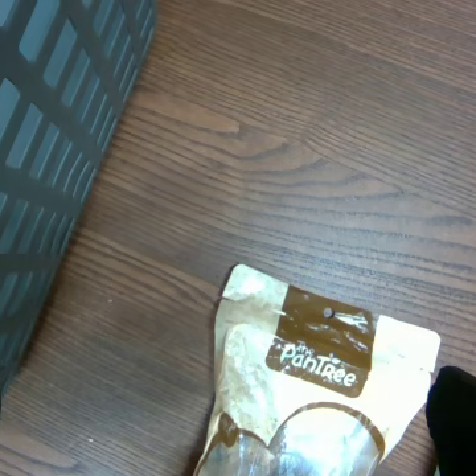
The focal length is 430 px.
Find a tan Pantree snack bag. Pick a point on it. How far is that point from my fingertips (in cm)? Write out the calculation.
Where the fingertips would meet: at (194, 391), depth ≈ 9.5 cm
Tan Pantree snack bag: at (324, 365), depth ≈ 29.9 cm
Forward = object depth − fingertip depth = 29.9 − 9.5 = 20.4 cm
Right of the fingertips ≈ 8.9 cm
Down from the fingertips ≈ 5.5 cm
Total distance = √(forward² + right² + down²) = √(20.4² + 8.9² + 5.5²) = 22.9 cm
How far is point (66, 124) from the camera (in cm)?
22.6
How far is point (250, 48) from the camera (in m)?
0.336
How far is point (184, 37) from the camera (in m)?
0.339
